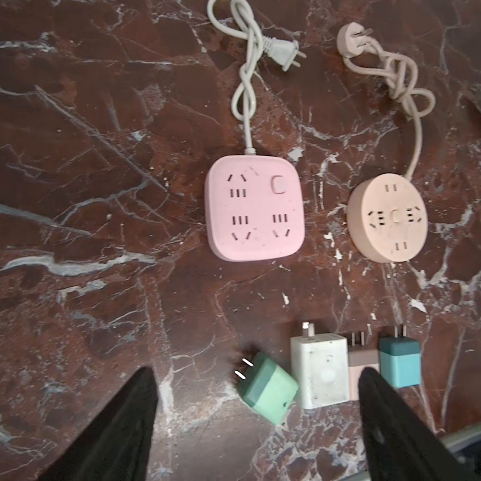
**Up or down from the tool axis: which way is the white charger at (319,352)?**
Down.

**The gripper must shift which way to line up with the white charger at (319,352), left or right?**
Right.

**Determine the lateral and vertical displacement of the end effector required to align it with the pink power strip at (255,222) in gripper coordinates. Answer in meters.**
Left 0.002 meters, down 0.042 meters.

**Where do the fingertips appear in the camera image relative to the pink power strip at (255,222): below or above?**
Below.

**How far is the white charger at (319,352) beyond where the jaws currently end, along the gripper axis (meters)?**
About 0.140 meters.

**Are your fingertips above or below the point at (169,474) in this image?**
Above.

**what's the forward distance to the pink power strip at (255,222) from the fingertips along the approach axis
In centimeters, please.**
About 19.3 centimeters.

